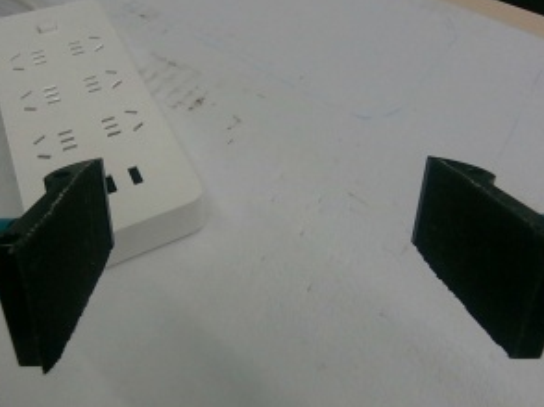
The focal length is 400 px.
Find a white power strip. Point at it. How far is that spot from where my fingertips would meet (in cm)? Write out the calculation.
Where the fingertips would meet: pixel (262, 226), depth ≈ 11.2 cm
White power strip: pixel (82, 115), depth ≈ 23.8 cm
Ahead = object depth − fingertip depth = 23.8 − 11.2 = 12.6 cm
Right of the fingertips ≈ -9.7 cm
Down from the fingertips ≈ -5.8 cm
Total distance = √(ahead² + right² + down²) = √(12.6² + (-9.7)² + (-5.8)²) = 16.9 cm
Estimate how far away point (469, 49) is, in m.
0.339
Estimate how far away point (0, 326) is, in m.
0.195
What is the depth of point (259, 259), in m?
0.219
